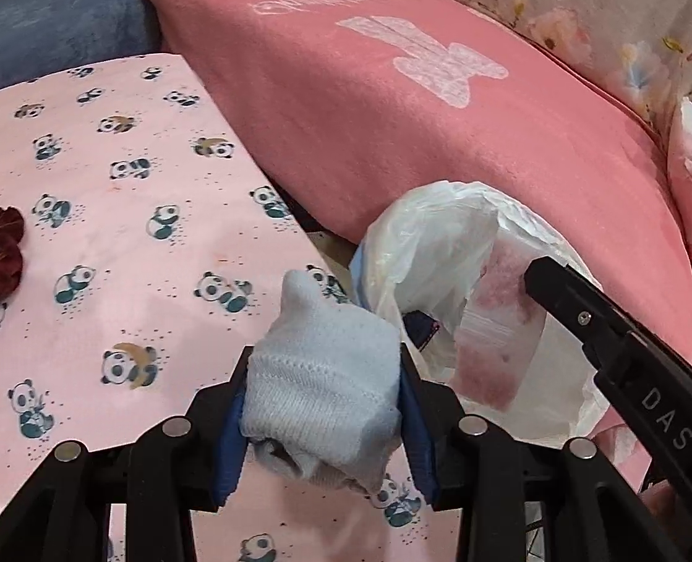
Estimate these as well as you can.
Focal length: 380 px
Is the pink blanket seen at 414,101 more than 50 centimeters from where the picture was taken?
No.
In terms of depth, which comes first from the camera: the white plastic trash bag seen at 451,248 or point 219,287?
Point 219,287.
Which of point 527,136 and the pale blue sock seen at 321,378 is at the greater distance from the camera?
Point 527,136.
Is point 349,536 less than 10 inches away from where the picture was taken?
Yes.
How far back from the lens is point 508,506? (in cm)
About 5.5 centimeters.
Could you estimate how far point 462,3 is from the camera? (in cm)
About 79.9 centimeters.
